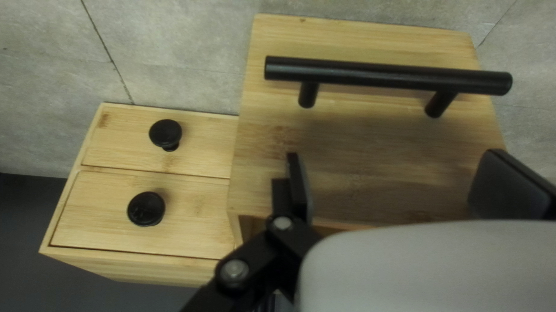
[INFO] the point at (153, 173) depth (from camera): 12 inches.
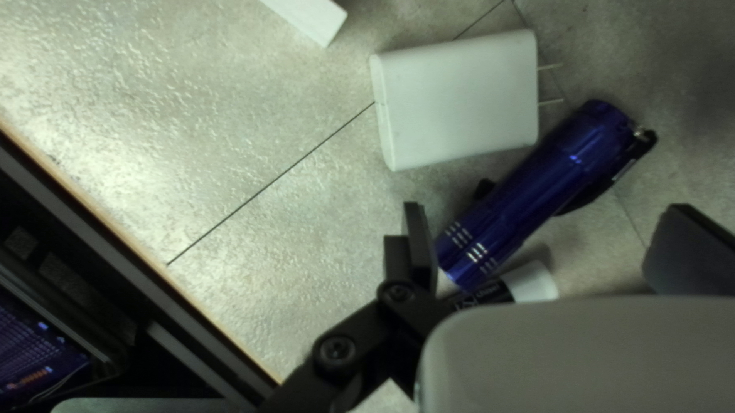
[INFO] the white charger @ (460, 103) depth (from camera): 5 inches.
